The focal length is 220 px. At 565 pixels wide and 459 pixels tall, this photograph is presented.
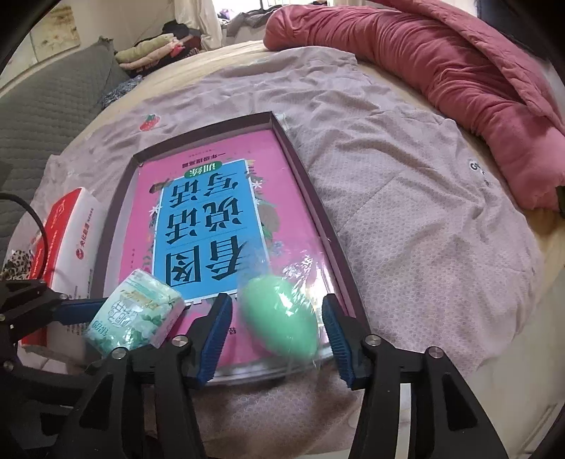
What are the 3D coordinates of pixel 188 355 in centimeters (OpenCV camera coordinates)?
(-3.5, 4.4, 7.1)

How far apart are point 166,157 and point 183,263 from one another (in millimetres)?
192

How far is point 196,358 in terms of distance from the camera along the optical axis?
70 mm

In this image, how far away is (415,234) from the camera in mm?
167

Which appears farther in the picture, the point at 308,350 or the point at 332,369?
the point at 332,369

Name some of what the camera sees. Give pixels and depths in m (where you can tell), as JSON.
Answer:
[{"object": "bed", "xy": [405, 219], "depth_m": 0.176}, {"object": "green egg-shaped sponge", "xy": [278, 314], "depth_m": 0.113}, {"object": "shallow box", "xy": [314, 208], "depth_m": 0.187}, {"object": "pink quilt", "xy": [441, 59]}]

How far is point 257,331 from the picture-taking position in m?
0.115

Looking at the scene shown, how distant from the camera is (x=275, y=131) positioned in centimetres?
27.8

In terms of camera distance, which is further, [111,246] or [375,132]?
[375,132]

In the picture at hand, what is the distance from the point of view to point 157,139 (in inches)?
12.81

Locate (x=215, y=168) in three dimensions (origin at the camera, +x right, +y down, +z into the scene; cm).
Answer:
(-7.9, -9.1, 25.5)

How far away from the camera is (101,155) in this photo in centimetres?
37.2

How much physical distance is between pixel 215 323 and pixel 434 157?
0.299 metres

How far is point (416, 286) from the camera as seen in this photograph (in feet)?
0.486

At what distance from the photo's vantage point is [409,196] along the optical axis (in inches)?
7.45

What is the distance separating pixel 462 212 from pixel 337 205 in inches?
5.61

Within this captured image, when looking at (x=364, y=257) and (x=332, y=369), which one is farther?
(x=364, y=257)
